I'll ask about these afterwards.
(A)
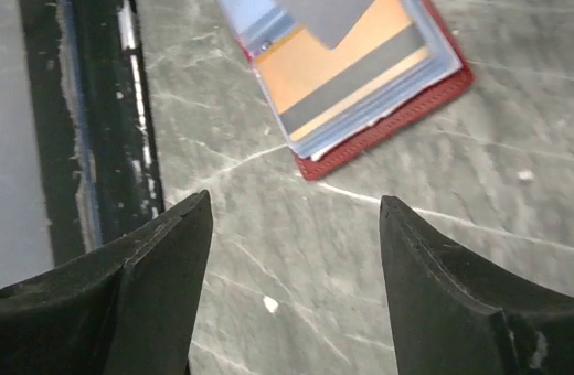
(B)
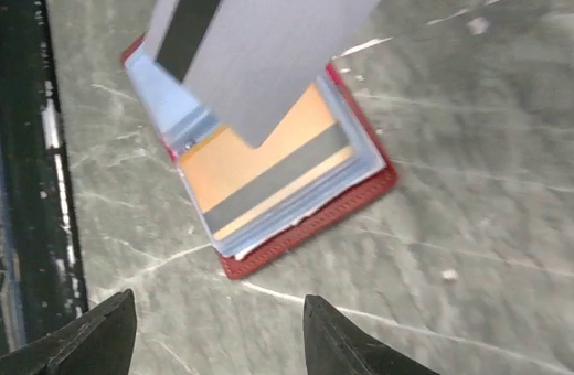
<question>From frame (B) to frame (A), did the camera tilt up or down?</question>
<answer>down</answer>
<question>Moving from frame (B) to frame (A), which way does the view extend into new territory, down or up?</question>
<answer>down</answer>
